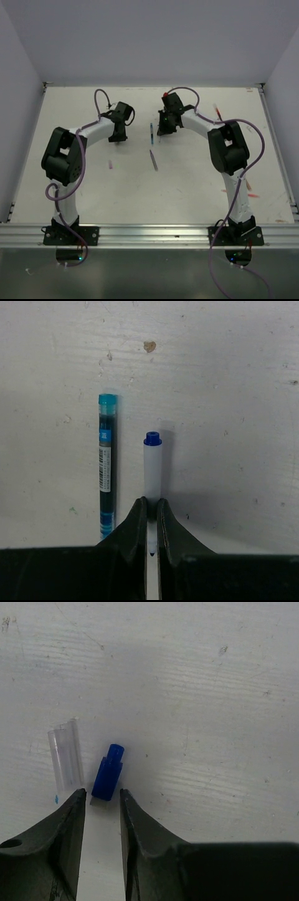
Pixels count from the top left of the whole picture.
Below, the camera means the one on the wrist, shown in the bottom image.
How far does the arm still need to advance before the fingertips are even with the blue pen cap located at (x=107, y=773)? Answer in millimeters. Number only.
8
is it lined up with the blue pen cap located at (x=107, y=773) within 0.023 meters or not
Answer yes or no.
Yes.
